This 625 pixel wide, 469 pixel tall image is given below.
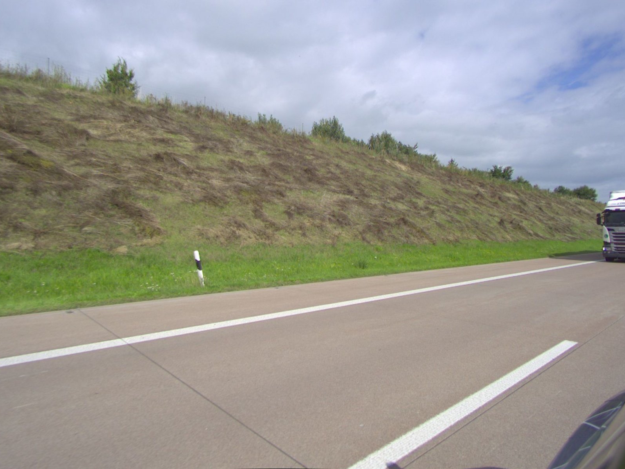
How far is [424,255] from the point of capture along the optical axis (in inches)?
865

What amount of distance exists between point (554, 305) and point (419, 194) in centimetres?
2789

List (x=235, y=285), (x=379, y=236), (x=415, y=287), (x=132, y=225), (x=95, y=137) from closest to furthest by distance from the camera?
(x=235, y=285) → (x=415, y=287) → (x=132, y=225) → (x=95, y=137) → (x=379, y=236)

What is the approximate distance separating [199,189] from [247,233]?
347 centimetres

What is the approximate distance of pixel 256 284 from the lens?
1027cm

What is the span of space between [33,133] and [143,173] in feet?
15.8

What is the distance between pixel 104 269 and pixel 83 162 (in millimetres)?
6884

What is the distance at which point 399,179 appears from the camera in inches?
1445

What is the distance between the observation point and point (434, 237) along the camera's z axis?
1049 inches

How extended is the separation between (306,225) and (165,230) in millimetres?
7679

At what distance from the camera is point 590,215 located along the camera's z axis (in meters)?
76.4

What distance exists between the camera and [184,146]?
21.7 meters

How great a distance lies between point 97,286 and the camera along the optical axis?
9.87 metres

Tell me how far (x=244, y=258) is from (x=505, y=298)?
9.12 meters

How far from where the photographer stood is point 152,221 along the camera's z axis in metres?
14.2

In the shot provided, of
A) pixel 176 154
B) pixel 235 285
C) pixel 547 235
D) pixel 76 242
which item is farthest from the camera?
pixel 547 235

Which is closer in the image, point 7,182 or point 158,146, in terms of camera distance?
point 7,182

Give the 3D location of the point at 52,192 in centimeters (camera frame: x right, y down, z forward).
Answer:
(-933, -144, 1326)

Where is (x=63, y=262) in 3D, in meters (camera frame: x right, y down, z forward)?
(-7.22, 0.77, 10.74)

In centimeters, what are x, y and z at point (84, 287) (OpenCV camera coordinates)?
(-590, 132, 963)

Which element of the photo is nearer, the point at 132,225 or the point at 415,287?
the point at 415,287

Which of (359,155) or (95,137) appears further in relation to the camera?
(359,155)

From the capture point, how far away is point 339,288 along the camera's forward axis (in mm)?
10232
